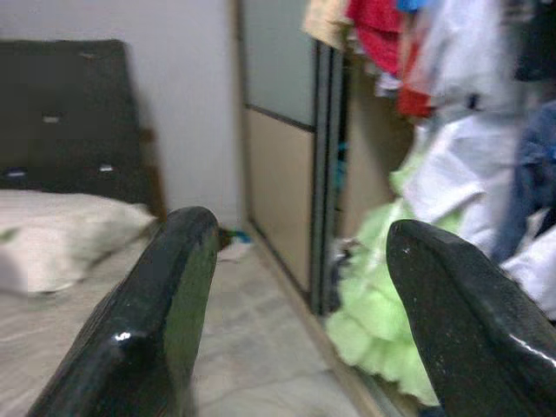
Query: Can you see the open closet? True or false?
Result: True.
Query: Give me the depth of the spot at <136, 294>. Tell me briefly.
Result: Looks like 2.4 in.
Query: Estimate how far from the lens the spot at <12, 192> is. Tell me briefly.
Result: Maybe 37.2 in.
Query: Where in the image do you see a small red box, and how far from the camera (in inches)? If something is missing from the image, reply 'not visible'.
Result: not visible
